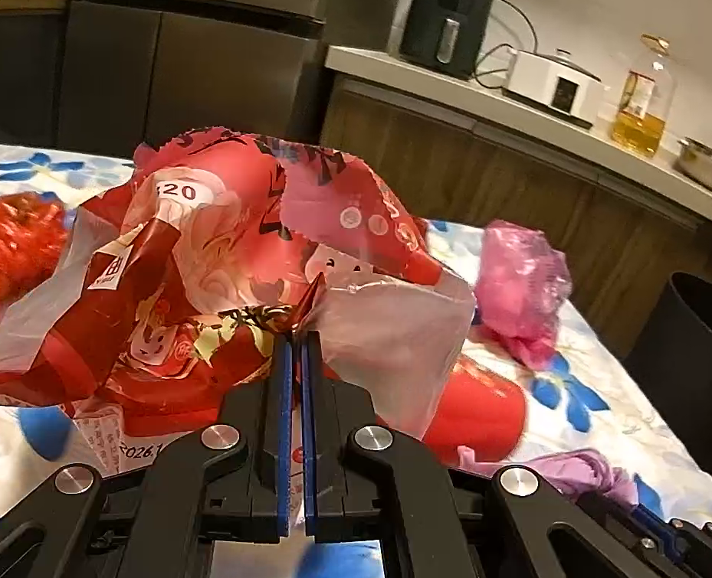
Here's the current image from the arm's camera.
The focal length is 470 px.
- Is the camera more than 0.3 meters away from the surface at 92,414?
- No
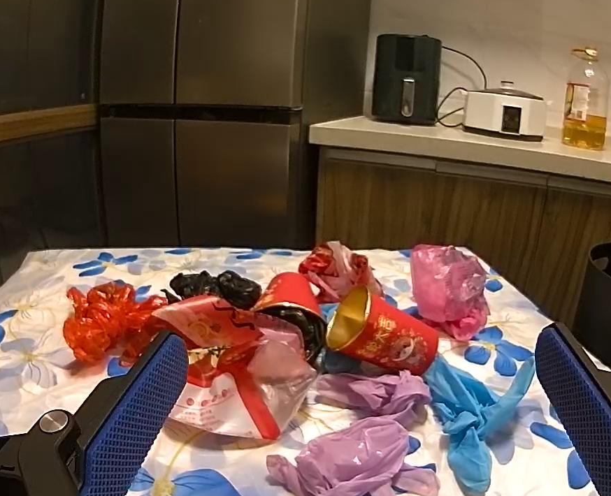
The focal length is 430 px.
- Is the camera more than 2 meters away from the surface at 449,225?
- No
